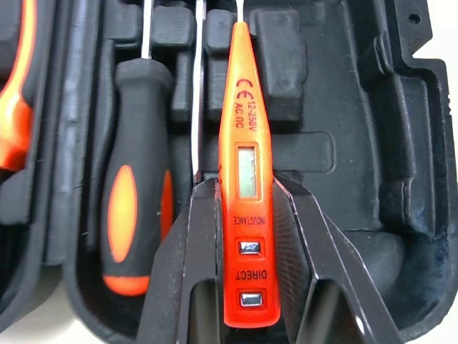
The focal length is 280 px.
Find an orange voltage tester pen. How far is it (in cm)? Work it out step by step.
Position in the image: (245, 165)
Endpoints: (220, 164), (272, 163)
Size in pixels = sqrt((272 - 220)^2 + (164 - 163)^2) = 52 px
True size: about 1.7 cm
Distance = focal length * true size / size in pixels = 280 * 1.7 / 52 = 9.2 cm
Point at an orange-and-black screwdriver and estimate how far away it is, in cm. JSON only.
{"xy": [132, 208], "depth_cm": 9.5}
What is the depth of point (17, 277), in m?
0.103
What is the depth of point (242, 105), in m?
0.099
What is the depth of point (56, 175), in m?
0.100
